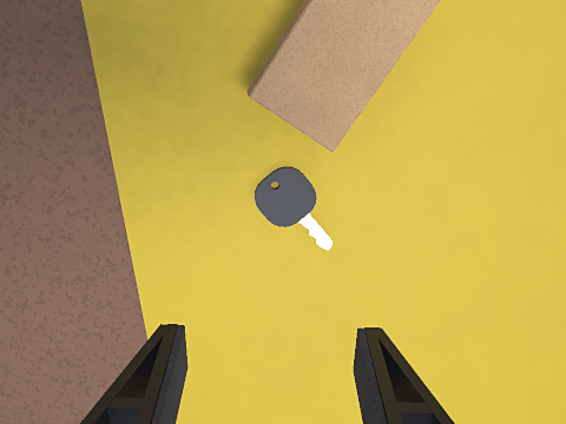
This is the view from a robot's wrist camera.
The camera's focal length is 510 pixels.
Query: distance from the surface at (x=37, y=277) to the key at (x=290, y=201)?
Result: They're about 0.134 m apart.
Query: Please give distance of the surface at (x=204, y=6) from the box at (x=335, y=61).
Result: 0.062 m
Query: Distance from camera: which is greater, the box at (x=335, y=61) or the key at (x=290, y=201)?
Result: The key is further away.
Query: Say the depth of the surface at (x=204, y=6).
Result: 0.217 m from the camera.
